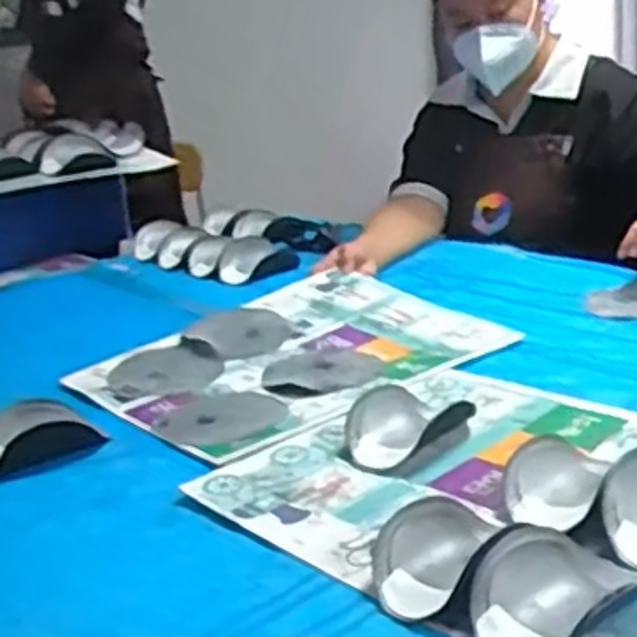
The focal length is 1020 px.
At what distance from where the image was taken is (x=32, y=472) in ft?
3.603

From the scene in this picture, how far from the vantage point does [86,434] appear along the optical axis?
1147mm

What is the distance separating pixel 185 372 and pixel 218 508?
1.327 ft

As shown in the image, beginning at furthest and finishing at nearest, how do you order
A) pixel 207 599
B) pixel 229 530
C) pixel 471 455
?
pixel 471 455
pixel 229 530
pixel 207 599

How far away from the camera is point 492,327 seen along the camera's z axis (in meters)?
1.333

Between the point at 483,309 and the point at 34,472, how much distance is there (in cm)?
65.7

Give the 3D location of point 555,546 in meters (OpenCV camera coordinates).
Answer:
(0.177, 0.170, 0.742)

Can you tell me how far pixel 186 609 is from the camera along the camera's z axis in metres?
0.795

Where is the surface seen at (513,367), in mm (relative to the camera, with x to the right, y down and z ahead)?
(229, 58, 1187)

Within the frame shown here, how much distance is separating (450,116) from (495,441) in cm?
96.0

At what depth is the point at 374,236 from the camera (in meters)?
1.736

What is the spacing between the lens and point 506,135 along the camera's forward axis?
69.75 inches

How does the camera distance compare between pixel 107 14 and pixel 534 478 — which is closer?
pixel 534 478

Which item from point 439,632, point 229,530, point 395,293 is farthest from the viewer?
point 395,293

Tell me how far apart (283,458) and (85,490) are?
20.7cm

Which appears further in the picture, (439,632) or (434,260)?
(434,260)

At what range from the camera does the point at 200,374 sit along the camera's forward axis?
1.317 m

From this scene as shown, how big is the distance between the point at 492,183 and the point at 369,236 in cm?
24.9

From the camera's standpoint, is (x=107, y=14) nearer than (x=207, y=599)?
No

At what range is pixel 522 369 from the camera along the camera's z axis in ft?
3.868

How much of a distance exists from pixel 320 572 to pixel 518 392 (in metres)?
0.370

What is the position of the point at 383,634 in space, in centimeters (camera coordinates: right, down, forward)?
(4.8, 23.3, 73.2)

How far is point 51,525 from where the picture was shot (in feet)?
3.251
